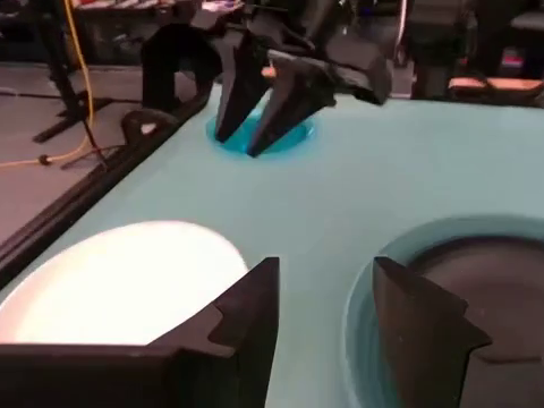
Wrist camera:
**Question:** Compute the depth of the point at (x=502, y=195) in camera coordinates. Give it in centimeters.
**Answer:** Estimated at 37.0 centimeters.

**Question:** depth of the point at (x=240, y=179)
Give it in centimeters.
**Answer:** Roughly 43.6 centimeters.

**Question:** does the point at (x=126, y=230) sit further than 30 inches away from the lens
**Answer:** No.

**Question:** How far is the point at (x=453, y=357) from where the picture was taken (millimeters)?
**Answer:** Maybe 61 millimeters.

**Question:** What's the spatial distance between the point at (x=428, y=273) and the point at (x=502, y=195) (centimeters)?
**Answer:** Just about 17.2 centimeters.

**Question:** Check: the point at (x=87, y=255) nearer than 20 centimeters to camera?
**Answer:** No.

